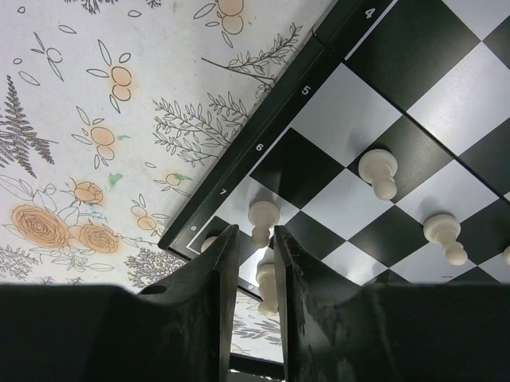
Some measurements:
Suppose the image is cut in two down the middle and only the left piece is saved. Is the white pawn @ x=378, y=166 in the saved piece? no
If the gripper slid straight sideways into the white pawn @ x=378, y=166, which side of the white pawn @ x=378, y=166, as the camera sees it, would take the hit, left or right? left
Facing the lens head-on, would the board @ x=417, y=89 be off to your left or right? left
To make the centring error on the board @ x=417, y=89 worse, should the camera be rotated left or right? left
